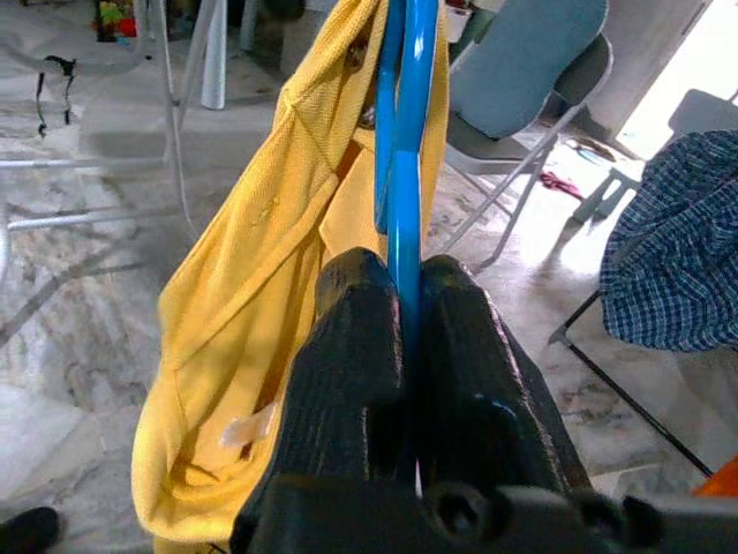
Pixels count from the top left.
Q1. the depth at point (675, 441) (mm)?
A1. 1070 mm

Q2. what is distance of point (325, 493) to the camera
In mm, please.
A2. 57 mm

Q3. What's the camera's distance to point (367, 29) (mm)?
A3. 117 mm

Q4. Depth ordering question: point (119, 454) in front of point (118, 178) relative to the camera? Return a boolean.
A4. True

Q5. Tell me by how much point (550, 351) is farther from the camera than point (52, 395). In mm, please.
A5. 394 mm

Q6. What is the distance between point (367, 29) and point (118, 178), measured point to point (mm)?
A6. 1256 mm

